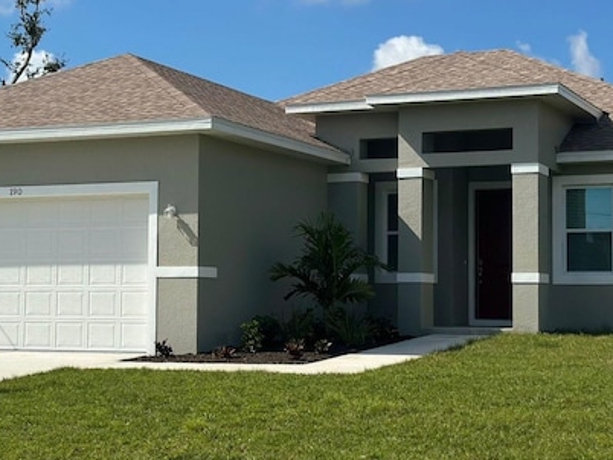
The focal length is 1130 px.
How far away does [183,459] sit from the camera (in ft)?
27.8

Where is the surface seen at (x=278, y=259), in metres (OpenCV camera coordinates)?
(-0.43, 0.45, 17.20)

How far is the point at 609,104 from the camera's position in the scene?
1930cm

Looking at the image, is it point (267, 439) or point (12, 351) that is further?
point (12, 351)

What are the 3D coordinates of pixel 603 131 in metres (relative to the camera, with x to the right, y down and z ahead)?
(4.74, -1.57, 18.14)

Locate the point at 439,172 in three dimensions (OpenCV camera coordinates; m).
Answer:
(2.27, -0.97, 19.30)

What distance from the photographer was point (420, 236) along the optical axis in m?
17.6

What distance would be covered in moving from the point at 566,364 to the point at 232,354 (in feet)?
14.2

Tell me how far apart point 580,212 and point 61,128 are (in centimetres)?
818

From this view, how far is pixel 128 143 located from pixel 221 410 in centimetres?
658

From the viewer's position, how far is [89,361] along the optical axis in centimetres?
1436

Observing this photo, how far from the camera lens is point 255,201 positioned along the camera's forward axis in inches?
653

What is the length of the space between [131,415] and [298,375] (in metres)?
2.65

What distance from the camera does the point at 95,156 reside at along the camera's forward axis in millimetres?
15870

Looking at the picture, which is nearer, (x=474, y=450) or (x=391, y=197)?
(x=474, y=450)

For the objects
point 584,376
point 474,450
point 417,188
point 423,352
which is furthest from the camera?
point 417,188

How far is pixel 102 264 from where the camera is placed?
15842 millimetres

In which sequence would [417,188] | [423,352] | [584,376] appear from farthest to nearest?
1. [417,188]
2. [423,352]
3. [584,376]

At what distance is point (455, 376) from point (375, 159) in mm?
7705

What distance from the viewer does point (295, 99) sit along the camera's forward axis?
63.9 ft

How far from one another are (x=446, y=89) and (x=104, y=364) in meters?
6.71

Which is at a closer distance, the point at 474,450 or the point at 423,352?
the point at 474,450

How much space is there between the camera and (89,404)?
1046 cm
